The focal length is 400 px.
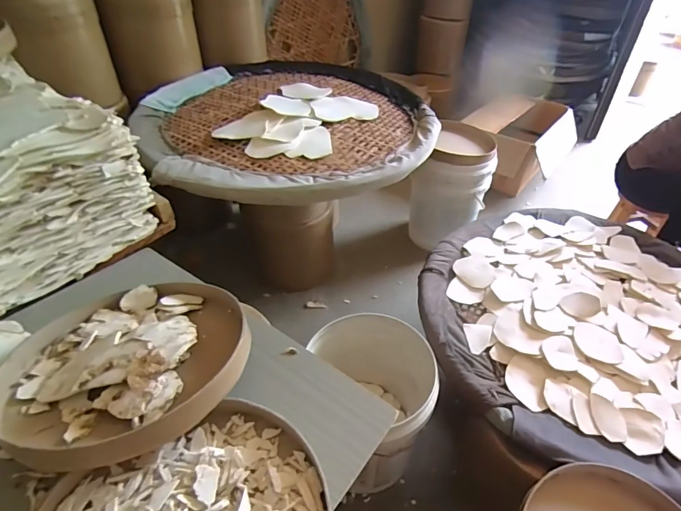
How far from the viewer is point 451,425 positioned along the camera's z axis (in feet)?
3.214

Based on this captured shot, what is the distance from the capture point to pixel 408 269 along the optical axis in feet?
5.001

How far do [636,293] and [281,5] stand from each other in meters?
1.727

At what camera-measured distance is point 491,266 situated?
1071 millimetres

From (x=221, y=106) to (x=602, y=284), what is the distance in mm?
1181

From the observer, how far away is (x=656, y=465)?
2.215ft

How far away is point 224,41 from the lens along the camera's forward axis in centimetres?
144.7

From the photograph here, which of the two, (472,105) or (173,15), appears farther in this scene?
(472,105)

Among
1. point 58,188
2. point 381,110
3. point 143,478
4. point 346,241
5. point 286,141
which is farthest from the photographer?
point 346,241

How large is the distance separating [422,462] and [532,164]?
1.321 m

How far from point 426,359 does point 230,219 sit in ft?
3.722

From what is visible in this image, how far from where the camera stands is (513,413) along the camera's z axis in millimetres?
751

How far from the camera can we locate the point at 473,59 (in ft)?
7.775

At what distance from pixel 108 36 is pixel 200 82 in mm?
258

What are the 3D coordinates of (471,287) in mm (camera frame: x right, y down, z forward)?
(352, 85, 1040)

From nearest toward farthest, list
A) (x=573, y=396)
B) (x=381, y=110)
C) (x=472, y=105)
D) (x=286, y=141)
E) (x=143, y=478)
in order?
(x=143, y=478) → (x=573, y=396) → (x=286, y=141) → (x=381, y=110) → (x=472, y=105)

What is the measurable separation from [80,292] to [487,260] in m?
0.934

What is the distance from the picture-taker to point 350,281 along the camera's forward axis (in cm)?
153.0

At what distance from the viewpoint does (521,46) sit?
86.56 inches

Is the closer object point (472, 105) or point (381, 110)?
point (381, 110)

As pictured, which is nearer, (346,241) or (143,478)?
(143,478)

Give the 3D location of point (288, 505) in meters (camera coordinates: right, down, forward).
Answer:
(-0.055, 0.280, 0.458)

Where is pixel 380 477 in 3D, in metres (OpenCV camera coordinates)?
(0.101, 0.536, 0.968)
